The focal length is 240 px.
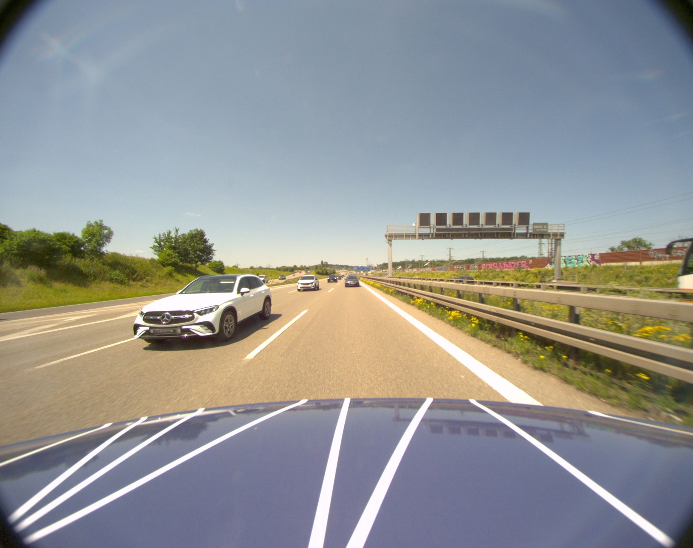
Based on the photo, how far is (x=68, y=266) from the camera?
24075mm

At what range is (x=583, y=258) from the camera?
38.5m

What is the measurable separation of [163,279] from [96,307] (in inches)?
815

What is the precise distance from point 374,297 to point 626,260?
39101 mm

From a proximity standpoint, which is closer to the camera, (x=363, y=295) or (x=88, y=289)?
(x=363, y=295)

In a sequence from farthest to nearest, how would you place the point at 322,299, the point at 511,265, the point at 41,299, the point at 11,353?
the point at 511,265, the point at 41,299, the point at 322,299, the point at 11,353

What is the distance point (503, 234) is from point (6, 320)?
38.9 m

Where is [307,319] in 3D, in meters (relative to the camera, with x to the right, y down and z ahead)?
(-1.53, 1.61, 9.31)

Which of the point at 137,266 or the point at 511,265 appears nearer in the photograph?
the point at 137,266

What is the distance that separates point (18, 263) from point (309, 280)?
2417cm

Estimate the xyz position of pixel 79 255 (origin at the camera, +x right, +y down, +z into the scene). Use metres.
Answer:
(-29.32, -2.32, 26.54)

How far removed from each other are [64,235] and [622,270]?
6528 cm

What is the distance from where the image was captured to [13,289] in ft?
58.6

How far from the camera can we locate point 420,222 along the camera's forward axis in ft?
92.3

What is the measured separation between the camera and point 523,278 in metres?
44.4

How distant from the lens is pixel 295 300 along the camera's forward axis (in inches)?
627

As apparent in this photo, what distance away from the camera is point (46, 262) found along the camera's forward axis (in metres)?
22.5

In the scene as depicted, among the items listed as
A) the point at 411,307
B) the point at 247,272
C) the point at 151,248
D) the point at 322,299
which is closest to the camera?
the point at 411,307

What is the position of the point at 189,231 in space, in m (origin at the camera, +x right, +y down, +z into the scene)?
(-29.44, -8.50, 45.29)

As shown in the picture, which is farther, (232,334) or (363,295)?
(363,295)

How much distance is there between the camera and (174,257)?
4015cm

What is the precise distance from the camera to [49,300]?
61.0 ft

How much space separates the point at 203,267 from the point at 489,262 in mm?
70188
